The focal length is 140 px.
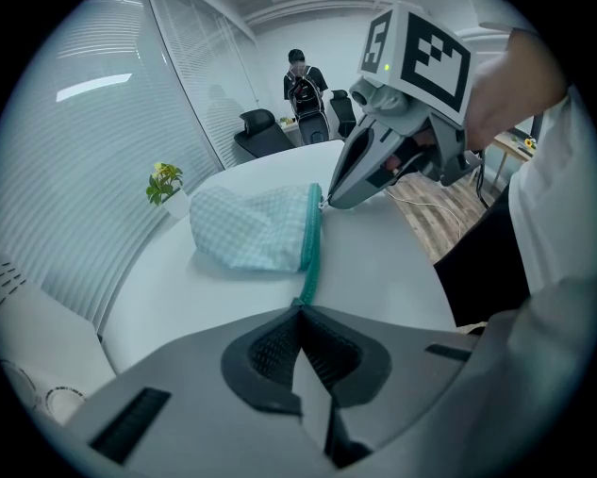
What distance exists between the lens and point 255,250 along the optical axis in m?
0.15

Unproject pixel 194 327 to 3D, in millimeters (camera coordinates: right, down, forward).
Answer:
(-112, 96, 118)

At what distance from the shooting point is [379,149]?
95mm

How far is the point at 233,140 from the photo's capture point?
0.80 metres

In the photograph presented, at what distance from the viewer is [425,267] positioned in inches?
4.06

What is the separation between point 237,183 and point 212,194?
238 mm

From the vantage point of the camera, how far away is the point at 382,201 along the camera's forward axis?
6.85 inches

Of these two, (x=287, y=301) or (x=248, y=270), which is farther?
(x=248, y=270)

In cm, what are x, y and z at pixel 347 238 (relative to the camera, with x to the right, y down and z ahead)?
(5.3, -0.1, 15.0)

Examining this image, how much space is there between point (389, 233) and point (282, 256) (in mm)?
116

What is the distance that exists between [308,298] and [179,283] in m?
0.19

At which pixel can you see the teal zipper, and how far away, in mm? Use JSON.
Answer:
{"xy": [310, 254], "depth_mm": 133}

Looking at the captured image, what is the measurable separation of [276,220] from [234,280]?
8.7cm

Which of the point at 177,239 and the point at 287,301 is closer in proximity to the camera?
the point at 287,301

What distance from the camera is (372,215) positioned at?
0.533 ft

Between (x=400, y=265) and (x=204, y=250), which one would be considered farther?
(x=204, y=250)

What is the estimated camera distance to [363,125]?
0.12 metres

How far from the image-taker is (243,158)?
3.022 feet
